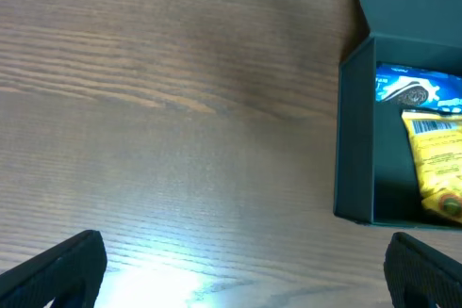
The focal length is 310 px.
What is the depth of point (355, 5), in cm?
38.8
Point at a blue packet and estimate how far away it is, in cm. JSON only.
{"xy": [411, 87], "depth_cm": 32.5}
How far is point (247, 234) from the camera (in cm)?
33.9
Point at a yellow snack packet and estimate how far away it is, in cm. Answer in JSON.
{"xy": [453, 138], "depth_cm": 32.8}
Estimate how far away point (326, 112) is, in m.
0.365
